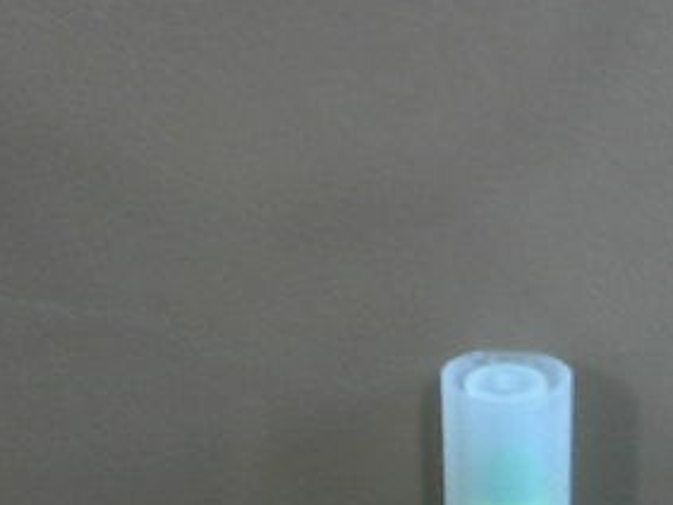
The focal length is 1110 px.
Query: What's the camera's distance to the surface at <130, 214>?
Result: Depth: 13.9 cm.
Query: Compute the norm of the vector from the surface at <635, 422> to the surface at <1, 458>.
Result: Roughly 8.3 cm in a straight line.
Query: Tell me how far into the scene the surface at <451, 496> sits, measured from the camera.
Result: It's about 13.9 cm away.
Query: From the camera, how far is the surface at <597, 226>?
Result: The surface at <597, 226> sits about 13.3 cm away.
Query: How far from the camera would you say the surface at <1, 458> is?
Result: It's about 15.2 cm away.
Query: Tell me the distance from the viewpoint to the surface at <635, 422>.
Result: Around 14.1 cm.
